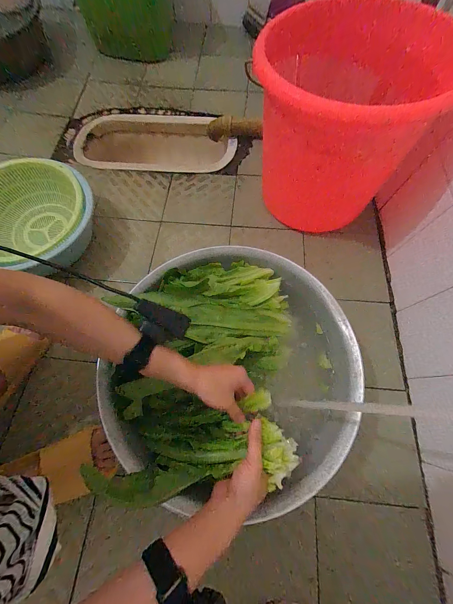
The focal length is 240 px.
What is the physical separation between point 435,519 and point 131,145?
1.34m

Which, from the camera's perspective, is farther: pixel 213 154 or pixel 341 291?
pixel 213 154

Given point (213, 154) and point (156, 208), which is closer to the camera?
point (156, 208)

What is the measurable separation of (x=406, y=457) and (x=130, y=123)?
127.5 cm

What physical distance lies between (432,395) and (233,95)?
1.13 m

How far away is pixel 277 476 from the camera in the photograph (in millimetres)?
311

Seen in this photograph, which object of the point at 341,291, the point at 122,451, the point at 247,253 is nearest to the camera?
the point at 122,451

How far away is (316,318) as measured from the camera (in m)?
0.47

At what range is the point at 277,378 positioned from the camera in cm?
44.9

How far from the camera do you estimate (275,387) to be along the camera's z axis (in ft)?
1.45

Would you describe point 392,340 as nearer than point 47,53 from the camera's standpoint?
Yes

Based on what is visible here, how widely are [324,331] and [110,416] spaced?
39.4 centimetres

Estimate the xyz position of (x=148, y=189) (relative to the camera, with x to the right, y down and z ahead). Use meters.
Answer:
(-0.240, -0.347, 0.754)

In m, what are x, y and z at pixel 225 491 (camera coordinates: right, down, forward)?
(-0.001, 0.239, 0.307)

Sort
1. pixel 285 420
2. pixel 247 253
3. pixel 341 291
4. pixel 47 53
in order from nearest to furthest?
1. pixel 285 420
2. pixel 247 253
3. pixel 341 291
4. pixel 47 53

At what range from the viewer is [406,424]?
0.47 meters

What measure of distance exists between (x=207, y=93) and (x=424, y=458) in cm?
127.3

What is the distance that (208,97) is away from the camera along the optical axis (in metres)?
0.95

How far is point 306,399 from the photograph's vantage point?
42.8 centimetres

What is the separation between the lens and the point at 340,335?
441 mm

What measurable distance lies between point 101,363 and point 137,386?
2.77 inches

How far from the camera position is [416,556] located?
0.41 meters

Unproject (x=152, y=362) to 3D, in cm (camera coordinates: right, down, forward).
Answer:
(-9.2, 7.6, 30.4)
